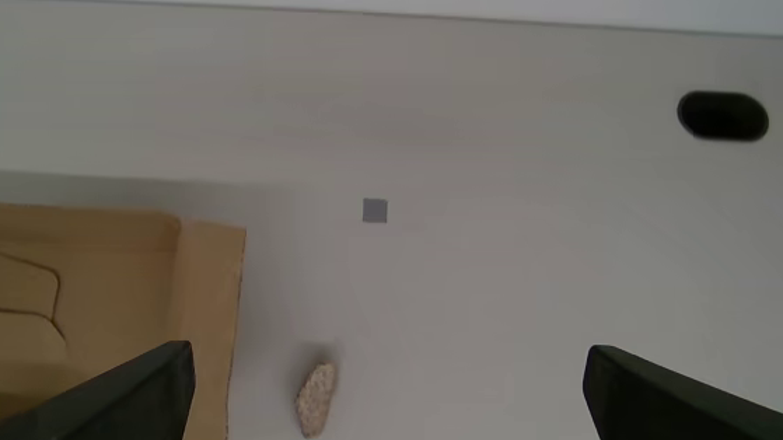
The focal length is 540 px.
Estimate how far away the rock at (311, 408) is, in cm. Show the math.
Actual size ≈ 6.6 cm
Edges: (304, 435), (324, 363)
Size in the image = √((324 − 304)² + (435 − 363)²) = 75 px
Distance from the camera = focal length × actual size ÷ size in the image = 540 × 6.6 ÷ 75 = 47.5 cm
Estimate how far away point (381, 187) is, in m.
0.555
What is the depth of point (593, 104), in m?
0.592
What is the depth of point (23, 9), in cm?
59.8
